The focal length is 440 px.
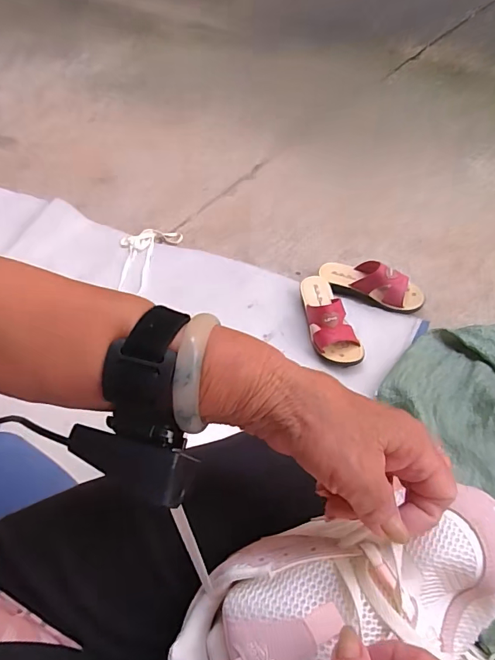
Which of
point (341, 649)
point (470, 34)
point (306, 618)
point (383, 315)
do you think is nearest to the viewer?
point (341, 649)

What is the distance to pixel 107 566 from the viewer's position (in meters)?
0.30

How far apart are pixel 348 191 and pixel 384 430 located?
1.12m

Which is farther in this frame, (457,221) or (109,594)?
(457,221)

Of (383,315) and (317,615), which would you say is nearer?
(317,615)

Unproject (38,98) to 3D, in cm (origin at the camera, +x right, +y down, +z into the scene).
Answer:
(-76.3, -83.9, 174.6)

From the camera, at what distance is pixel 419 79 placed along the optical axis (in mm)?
1627

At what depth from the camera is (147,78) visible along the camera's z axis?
1822 millimetres

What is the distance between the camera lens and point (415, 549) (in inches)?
9.75

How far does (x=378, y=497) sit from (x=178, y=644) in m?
0.16

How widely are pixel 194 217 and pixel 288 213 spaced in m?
0.25

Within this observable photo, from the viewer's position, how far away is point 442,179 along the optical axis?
121.6 cm

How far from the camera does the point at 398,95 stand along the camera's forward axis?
1.60m

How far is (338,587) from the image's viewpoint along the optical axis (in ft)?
0.80

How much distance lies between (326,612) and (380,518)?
6.8 centimetres

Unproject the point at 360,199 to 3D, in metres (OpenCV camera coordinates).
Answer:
(0.302, -0.343, 1.203)

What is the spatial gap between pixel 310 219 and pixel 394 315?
37.1 cm

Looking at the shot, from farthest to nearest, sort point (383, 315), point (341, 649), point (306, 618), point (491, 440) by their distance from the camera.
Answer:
point (383, 315)
point (491, 440)
point (306, 618)
point (341, 649)

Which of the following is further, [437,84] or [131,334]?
[437,84]

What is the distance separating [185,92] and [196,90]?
41 mm

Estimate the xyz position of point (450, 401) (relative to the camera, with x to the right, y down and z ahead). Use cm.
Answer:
(37.5, 13.3, 79.7)

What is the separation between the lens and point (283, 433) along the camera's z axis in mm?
218

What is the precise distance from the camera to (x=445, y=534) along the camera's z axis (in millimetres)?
249
